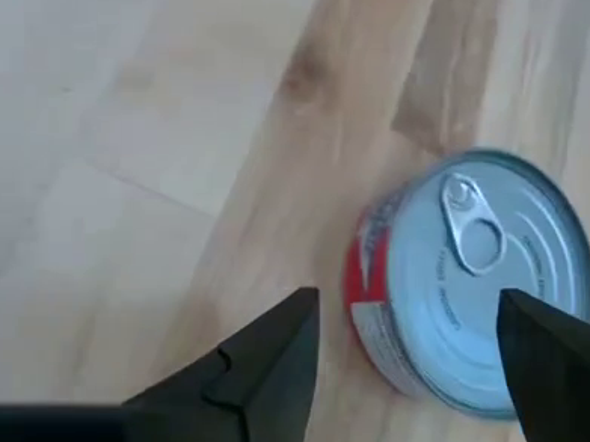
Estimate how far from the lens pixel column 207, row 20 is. Around 6.5 inches.
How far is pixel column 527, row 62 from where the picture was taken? Around 8.5 inches.
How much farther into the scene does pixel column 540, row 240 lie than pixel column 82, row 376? Around 0.9 inches.
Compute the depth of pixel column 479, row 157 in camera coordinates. Around 6.0 inches.
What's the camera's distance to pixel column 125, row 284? Around 5.7 inches.
